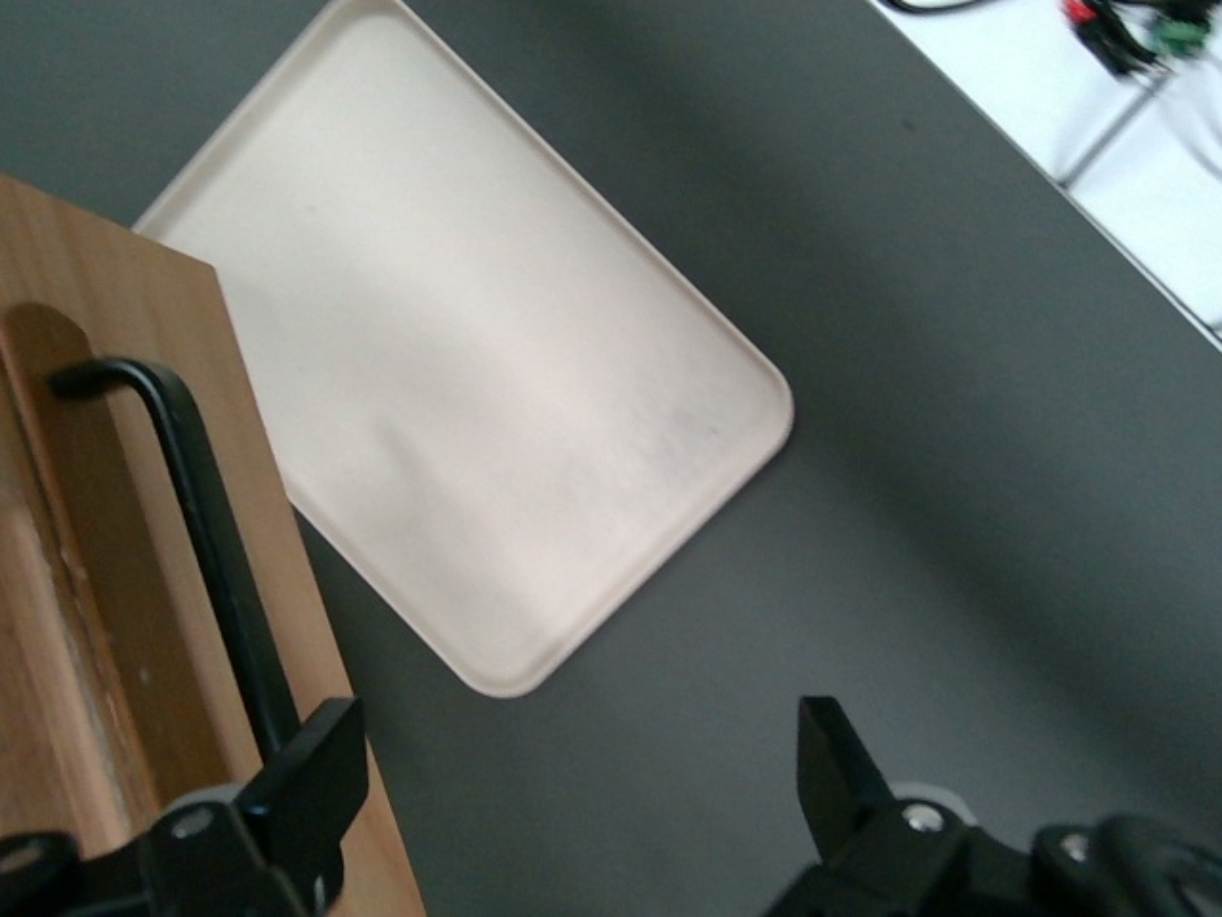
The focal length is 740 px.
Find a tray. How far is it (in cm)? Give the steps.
Position in the image: (506, 405)
Endpoints: (221, 126), (660, 565)
Span in pixels = sqrt((660 - 221)^2 + (565 - 126)^2) = 621 px
Real span ≈ 39.3 cm
Depth = focal length * real span / span in pixels = 740 * 39.3 / 621 = 46.8 cm
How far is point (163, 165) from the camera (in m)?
0.473
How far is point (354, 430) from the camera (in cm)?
46.6
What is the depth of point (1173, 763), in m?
0.432
